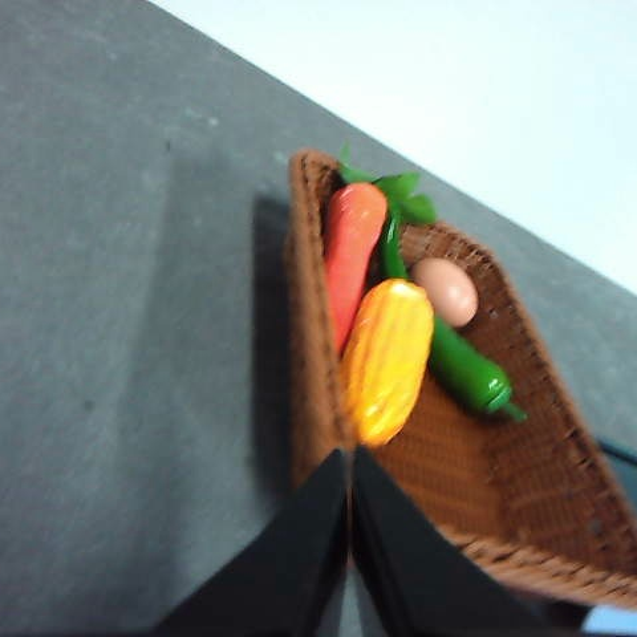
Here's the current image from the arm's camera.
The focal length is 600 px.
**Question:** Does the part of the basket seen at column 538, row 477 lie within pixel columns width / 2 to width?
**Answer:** yes

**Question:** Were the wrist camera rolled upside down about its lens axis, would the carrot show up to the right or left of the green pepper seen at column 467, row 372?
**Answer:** right

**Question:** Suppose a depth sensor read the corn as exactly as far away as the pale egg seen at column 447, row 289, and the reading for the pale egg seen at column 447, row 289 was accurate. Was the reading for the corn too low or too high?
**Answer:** too high

